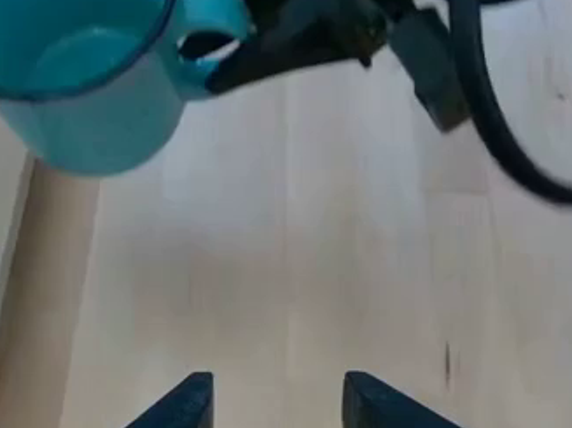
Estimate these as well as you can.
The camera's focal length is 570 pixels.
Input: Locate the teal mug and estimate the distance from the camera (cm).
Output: [65, 62], 27.3 centimetres
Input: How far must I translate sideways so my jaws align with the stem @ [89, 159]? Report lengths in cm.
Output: There isn't a stem in this view.
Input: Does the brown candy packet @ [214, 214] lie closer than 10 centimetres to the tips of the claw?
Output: No brown candy packet in view, so I can't say.
